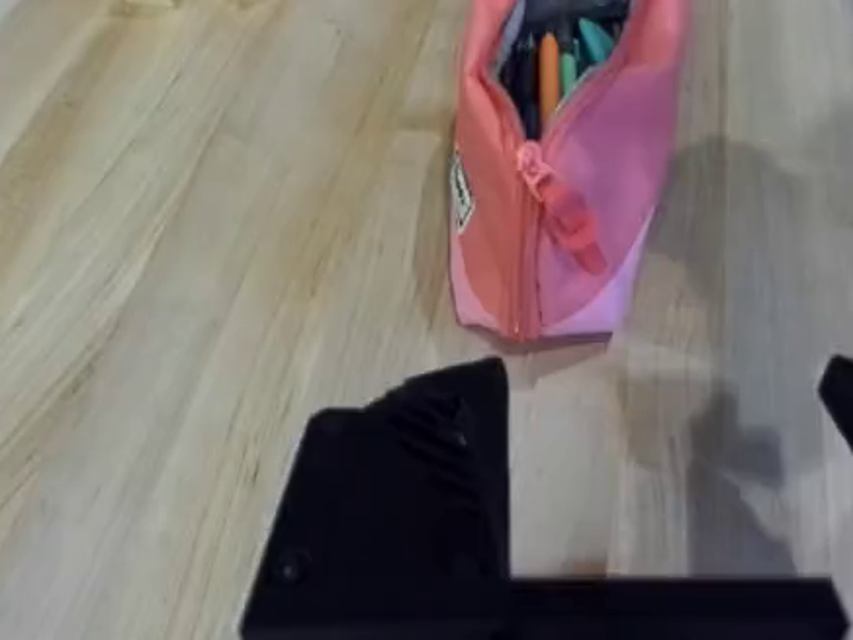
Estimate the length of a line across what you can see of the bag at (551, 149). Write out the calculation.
Real size ≈ 9.9 cm
Edge pixels: (455, 140), (668, 160)
Size in the image = √((668 − 455)² + (160 − 140)²) = 214 px
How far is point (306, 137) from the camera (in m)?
0.38
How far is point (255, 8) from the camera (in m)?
0.42
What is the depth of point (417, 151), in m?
0.38
